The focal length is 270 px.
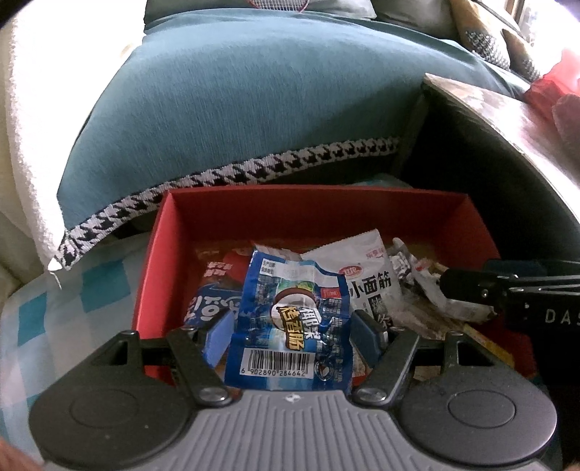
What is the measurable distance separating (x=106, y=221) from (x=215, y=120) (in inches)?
4.88

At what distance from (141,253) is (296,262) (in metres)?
0.167

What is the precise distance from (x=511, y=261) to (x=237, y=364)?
206 millimetres

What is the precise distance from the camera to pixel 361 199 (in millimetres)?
222

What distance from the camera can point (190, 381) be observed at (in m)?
0.064

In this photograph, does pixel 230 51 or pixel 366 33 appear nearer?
pixel 230 51

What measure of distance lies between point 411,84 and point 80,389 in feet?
1.137

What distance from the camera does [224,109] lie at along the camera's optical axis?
7.13 inches

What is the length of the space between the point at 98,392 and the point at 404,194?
0.802 feet

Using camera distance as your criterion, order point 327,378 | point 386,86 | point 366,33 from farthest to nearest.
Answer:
point 366,33 > point 386,86 > point 327,378

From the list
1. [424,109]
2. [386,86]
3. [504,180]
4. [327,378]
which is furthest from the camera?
[424,109]

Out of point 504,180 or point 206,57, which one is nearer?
point 206,57

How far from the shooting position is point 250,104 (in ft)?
0.614

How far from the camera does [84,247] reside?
0.589 feet

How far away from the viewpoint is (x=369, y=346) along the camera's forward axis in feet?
0.361

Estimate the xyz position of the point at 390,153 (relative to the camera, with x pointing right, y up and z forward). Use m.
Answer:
(0.124, 0.126, 0.303)

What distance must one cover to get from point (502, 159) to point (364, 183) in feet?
0.563

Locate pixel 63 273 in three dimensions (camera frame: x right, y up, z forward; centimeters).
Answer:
(-24.7, -2.1, 21.4)

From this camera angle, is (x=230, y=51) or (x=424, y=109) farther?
(x=424, y=109)

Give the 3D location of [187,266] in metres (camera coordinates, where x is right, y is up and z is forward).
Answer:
(-0.093, -0.012, 0.230)

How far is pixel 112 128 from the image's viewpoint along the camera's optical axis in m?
0.154

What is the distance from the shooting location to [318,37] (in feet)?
0.723

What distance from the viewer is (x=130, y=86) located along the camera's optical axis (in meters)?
0.159
